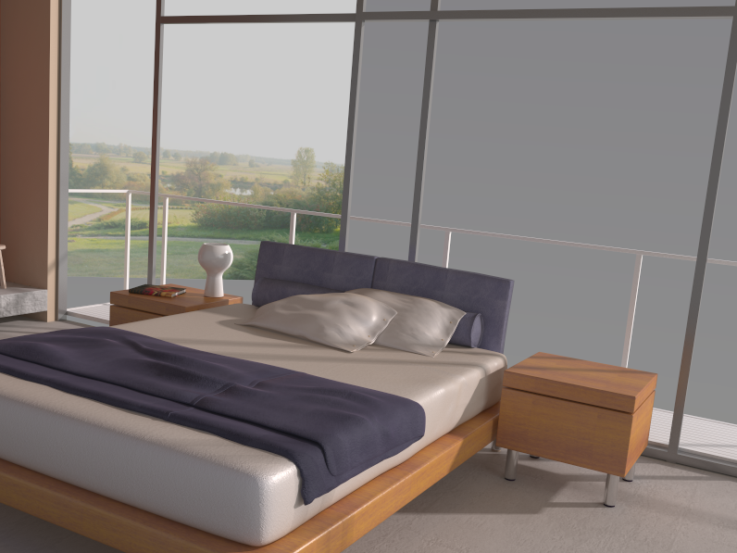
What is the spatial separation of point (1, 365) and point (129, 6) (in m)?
21.1

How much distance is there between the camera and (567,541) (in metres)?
3.43

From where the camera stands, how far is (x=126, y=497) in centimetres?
271

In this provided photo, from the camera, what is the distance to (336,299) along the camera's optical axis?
4.40 metres

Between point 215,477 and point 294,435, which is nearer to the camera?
point 215,477

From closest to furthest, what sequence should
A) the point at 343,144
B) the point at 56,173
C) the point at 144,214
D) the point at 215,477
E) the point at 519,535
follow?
the point at 215,477 < the point at 519,535 < the point at 56,173 < the point at 144,214 < the point at 343,144

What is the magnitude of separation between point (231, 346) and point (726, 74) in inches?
113

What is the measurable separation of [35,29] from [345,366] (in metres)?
4.36

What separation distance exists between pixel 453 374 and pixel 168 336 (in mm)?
1438

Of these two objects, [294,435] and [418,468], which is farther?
[418,468]

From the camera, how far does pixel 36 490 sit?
113 inches

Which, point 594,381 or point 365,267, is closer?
point 594,381

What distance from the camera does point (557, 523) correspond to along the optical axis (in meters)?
3.60

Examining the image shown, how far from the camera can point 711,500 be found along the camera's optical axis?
4.02 meters

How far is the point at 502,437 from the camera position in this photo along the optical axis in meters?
4.01

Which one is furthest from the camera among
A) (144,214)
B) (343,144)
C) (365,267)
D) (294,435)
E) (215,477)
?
(343,144)

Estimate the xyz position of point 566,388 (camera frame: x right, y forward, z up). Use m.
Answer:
(0.93, 3.83, -0.53)

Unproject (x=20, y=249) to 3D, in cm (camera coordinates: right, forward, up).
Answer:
(-288, 681, 22)

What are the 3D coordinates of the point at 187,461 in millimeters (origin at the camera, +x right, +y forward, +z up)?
(-572, 2576, -586)

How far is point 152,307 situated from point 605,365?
2.70 metres

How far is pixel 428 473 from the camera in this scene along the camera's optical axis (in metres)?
3.39

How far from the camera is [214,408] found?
294cm

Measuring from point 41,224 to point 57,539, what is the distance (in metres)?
4.11
